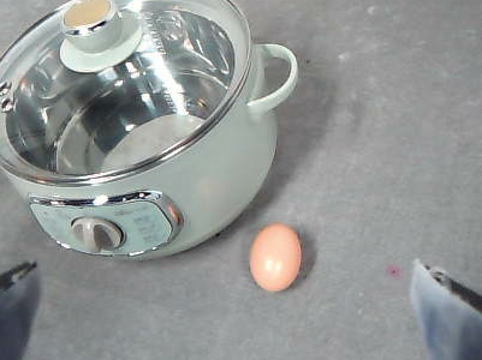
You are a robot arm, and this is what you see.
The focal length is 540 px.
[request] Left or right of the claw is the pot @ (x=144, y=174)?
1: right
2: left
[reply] 2
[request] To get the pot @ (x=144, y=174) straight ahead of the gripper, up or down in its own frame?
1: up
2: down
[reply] 2
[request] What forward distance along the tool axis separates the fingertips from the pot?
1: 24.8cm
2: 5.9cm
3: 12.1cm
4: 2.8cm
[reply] 1
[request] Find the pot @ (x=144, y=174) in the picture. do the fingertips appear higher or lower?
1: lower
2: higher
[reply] 1
